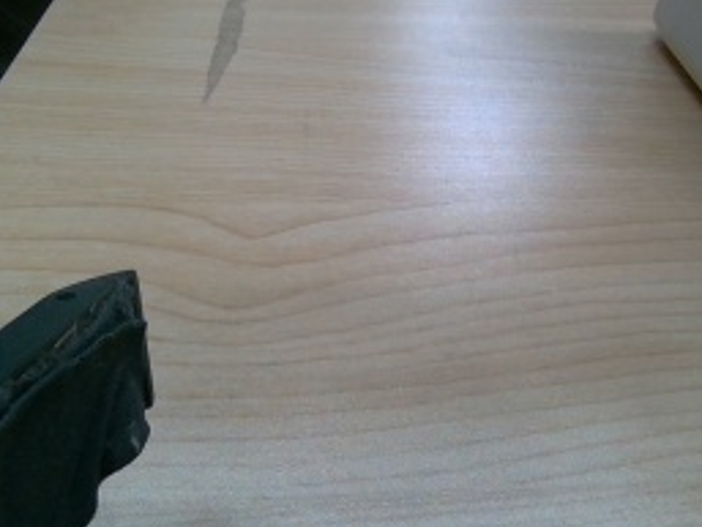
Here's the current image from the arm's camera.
<question>Depth of the spot at pixel (x=75, y=157) from the viewer, in cm? No need to be exact. Just the number.</question>
<answer>18</answer>
<question>Does the spot at pixel (x=386, y=288) lie farther from the camera than the spot at pixel (x=208, y=405)? Yes or no?</question>
<answer>yes</answer>
<question>What's the depth to the spot at pixel (x=310, y=443), in cm? No need to be exact. Just the number.</question>
<answer>12</answer>
<question>Depth of the spot at pixel (x=9, y=75) from the viewer, in cm? No need to be exact. Just the number.</question>
<answer>21</answer>
<question>what is distance of the spot at pixel (x=200, y=400) to the camera
[cm] No need to be exact. Just the number.</question>
<answer>13</answer>
<question>So how far away from us is the spot at pixel (x=36, y=6) in this picture, in cm? No need to be exact. Just the number.</question>
<answer>107</answer>
